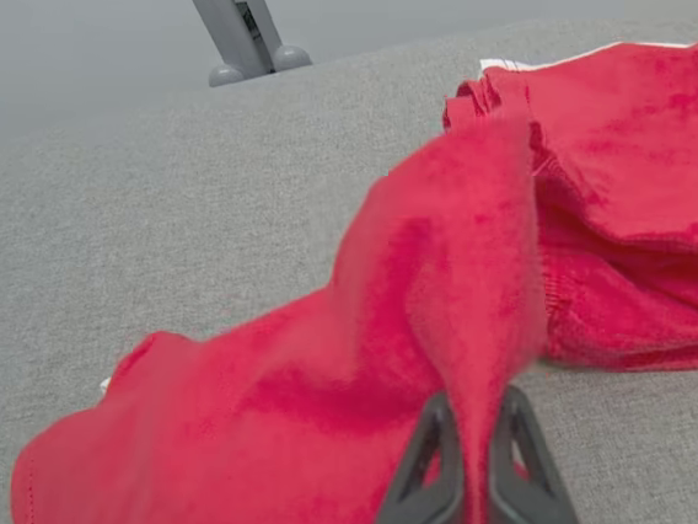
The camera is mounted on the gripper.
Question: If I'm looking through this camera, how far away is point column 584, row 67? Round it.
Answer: 28 centimetres

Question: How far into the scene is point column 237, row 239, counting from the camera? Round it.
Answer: 30 centimetres

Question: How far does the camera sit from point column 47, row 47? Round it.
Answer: 72 centimetres

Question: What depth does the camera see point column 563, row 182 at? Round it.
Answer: 18 centimetres

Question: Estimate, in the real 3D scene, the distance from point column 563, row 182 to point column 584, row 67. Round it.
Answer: 12 centimetres

